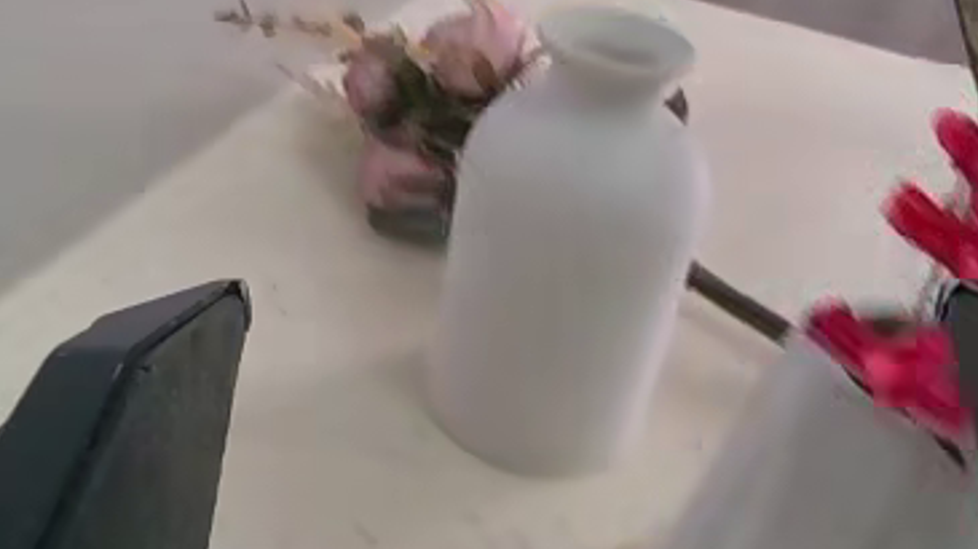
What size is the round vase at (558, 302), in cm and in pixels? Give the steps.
Real size ≈ 14.7 cm
Opposite edges: (524, 473), (617, 11)
Size in pixels = √((617 − 524)² + (473 − 11)²) = 471 px
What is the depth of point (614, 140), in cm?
28.9
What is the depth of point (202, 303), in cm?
9.4
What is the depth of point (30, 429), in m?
0.070
